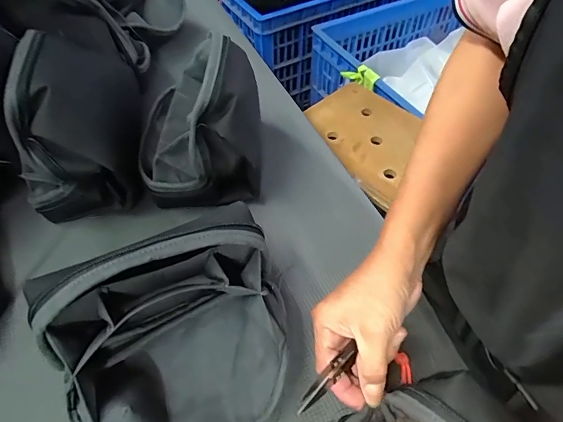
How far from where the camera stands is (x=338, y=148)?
0.829 meters

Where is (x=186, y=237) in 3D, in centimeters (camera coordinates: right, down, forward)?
(-6.4, 1.8, 26.7)

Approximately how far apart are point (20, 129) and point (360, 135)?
65.7cm

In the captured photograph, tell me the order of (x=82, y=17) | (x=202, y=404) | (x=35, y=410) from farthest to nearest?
(x=82, y=17)
(x=35, y=410)
(x=202, y=404)

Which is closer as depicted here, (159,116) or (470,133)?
(470,133)

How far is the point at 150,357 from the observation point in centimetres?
31.6

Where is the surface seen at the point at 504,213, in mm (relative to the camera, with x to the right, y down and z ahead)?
(119, 1, 212)

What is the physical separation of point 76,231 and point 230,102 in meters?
0.220

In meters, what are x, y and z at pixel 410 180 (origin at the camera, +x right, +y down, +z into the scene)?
(0.100, -0.024, 0.309)

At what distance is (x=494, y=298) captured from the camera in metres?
0.234

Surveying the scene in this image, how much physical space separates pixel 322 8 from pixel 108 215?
1232mm

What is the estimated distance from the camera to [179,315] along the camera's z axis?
31.3 cm

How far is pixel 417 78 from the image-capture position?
1456mm

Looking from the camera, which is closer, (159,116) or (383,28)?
(159,116)

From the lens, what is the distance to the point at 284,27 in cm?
138.7

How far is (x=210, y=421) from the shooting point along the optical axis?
0.945 feet

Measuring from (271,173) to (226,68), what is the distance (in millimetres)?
134

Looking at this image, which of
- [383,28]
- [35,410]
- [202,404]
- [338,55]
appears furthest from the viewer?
[383,28]

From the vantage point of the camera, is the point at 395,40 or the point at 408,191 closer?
the point at 408,191

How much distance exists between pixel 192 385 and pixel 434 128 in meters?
0.277

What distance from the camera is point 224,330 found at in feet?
1.087

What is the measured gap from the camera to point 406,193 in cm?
30.8

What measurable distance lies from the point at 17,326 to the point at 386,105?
0.823 meters
